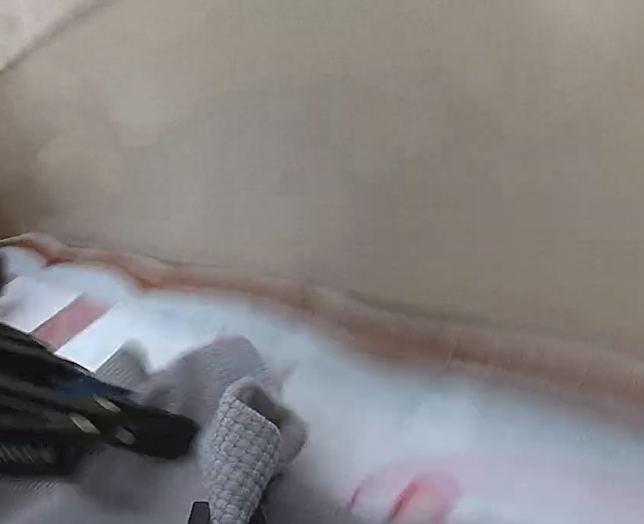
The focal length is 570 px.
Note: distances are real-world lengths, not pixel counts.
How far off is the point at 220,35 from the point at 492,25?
173mm

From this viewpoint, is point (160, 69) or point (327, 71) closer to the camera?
point (327, 71)

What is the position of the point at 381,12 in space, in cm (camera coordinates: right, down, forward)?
(3.2, -12.0, 25.8)

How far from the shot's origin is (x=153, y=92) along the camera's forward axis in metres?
0.402

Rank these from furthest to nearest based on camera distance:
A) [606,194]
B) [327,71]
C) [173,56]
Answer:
[173,56] > [327,71] > [606,194]

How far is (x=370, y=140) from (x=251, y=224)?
0.129 meters

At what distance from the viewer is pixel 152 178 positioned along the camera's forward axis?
45.5cm

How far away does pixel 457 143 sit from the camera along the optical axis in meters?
0.273

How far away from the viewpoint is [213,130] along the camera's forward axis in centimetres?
38.6

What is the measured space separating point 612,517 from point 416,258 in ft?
0.634

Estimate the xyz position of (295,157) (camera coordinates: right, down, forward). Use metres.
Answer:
(-0.014, -0.064, 0.350)

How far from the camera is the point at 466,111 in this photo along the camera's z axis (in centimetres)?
25.9

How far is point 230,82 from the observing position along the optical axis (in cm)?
35.1

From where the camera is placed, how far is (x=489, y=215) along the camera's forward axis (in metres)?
0.280

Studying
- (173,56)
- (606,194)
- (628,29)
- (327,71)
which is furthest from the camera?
(173,56)

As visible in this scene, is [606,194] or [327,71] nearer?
[606,194]

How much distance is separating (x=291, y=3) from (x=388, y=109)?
0.076 metres

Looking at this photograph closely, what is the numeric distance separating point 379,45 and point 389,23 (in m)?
0.014

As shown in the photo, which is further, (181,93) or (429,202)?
(181,93)

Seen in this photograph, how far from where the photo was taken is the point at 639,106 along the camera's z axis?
200mm

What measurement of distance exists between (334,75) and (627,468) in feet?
0.756

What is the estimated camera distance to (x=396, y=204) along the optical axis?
31.8 centimetres

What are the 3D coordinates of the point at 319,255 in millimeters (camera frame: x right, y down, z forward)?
(-1, -4, 372)
